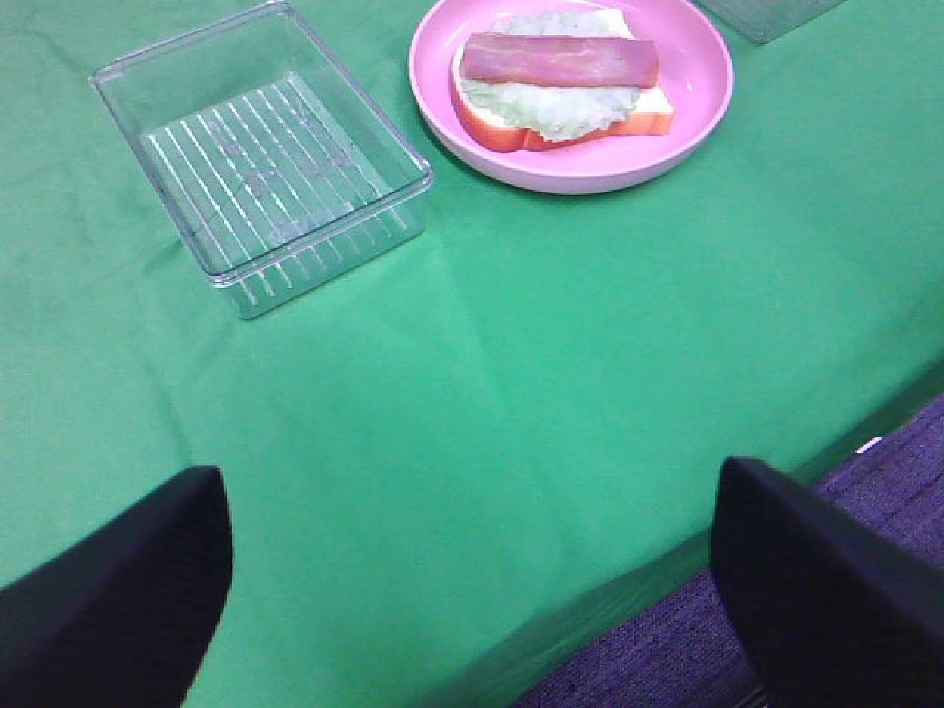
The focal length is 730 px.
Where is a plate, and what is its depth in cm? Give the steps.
Location: (696, 74)
Endpoints: (416, 97), (729, 97)
Size in pixels = 729 - 416 = 313 px
True size: about 19.8 cm
Depth = focal length * true size / size in pixels = 730 * 19.8 / 313 = 46.2 cm
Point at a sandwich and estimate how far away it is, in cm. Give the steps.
Location: (552, 80)
Endpoints: (451, 92), (659, 65)
Size in pixels = sqrt((659 - 451)^2 + (92 - 65)^2) = 210 px
True size: about 13.5 cm
Depth = focal length * true size / size in pixels = 730 * 13.5 / 210 = 46.9 cm
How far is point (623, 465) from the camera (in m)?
0.366
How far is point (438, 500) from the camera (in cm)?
35.6
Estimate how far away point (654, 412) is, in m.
0.381
